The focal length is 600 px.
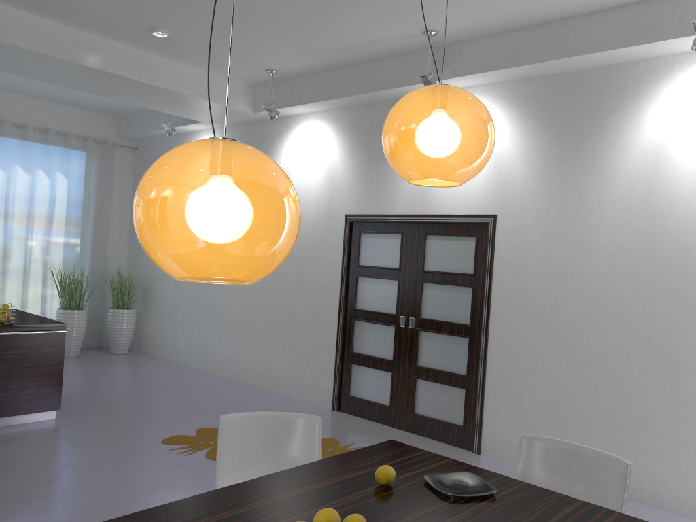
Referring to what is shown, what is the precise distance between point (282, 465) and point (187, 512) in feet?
3.66

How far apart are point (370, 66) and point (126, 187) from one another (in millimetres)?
5157

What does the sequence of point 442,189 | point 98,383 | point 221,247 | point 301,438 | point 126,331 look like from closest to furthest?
point 221,247
point 301,438
point 442,189
point 98,383
point 126,331

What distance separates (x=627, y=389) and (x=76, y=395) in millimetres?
5178

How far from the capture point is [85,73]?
5.79m

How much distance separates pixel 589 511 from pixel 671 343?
257 cm

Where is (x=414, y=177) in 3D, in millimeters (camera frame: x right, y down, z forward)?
(208, -258, 1871)

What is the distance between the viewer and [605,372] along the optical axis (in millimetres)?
4494

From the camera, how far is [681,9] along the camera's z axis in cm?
398

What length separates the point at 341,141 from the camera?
642 centimetres

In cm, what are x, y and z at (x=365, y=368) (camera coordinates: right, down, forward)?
(18, 109, 611)

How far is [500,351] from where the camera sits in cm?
507

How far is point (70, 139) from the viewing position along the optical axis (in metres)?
8.57

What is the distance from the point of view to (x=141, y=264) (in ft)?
29.9

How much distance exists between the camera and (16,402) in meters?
5.06

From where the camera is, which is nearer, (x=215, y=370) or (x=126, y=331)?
(x=215, y=370)

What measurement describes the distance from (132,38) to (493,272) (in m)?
3.92

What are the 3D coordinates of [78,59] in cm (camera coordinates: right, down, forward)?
(-245, -183, 547)

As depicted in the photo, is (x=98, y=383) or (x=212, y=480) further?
(x=98, y=383)

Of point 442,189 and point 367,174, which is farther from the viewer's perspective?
point 367,174

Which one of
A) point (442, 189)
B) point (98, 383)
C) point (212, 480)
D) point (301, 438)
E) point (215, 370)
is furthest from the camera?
point (215, 370)

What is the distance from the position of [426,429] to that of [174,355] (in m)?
4.25

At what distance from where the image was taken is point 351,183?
6.30m
